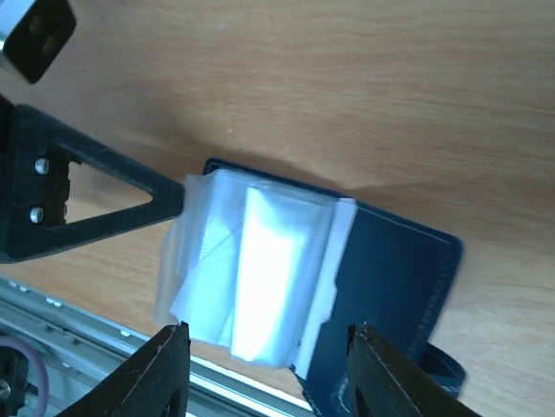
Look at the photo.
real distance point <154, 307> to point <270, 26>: 19 cm.
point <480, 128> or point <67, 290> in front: Point <480, 128>.
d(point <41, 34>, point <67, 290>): 18 cm.
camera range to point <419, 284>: 17 cm.
